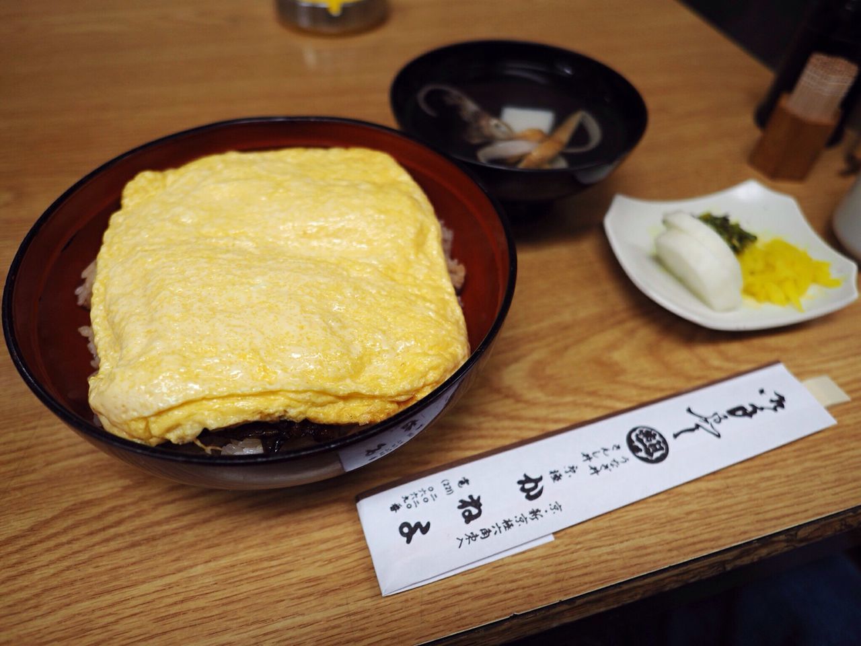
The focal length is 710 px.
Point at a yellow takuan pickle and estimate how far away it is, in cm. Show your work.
Pixel: (781, 272)
Edges: (741, 267), (839, 280)
Size in the image = √((839 − 741)² + (280 − 267)²) = 99 px
Actual size ≈ 4.5 cm
Depth = focal length × actual size / size in the image = 710 × 4.5 / 99 = 32.3 cm
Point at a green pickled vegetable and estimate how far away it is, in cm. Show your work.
Pixel: (728, 231)
Edges: (700, 214), (748, 245)
Size in the image = √((748 − 700)² + (245 − 214)²) = 57 px
Actual size ≈ 2.7 cm
Depth = focal length × actual size / size in the image = 710 × 2.7 / 57 = 33.6 cm
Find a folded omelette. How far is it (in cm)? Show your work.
Pixel: (270, 295)
Edges: (92, 326), (443, 264)
Size in the image = √((443 − 92)² + (326 − 264)²) = 356 px
Actual size ≈ 12.3 cm
Depth = focal length × actual size / size in the image = 710 × 12.3 / 356 = 24.5 cm
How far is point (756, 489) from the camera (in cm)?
26.5
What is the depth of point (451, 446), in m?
0.271
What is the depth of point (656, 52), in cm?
48.5
